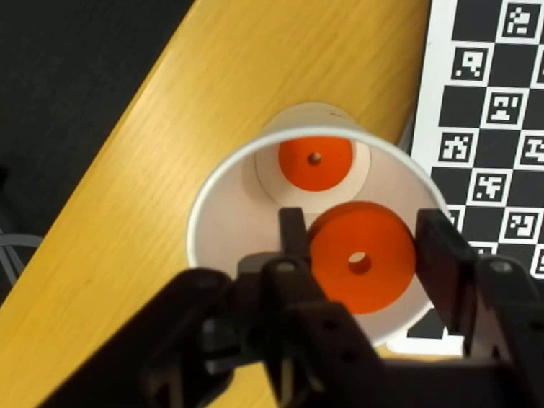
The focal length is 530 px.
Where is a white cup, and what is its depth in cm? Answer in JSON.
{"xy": [233, 231], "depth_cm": 22.1}
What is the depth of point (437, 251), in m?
0.149
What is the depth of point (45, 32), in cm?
126.8
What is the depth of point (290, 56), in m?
0.266
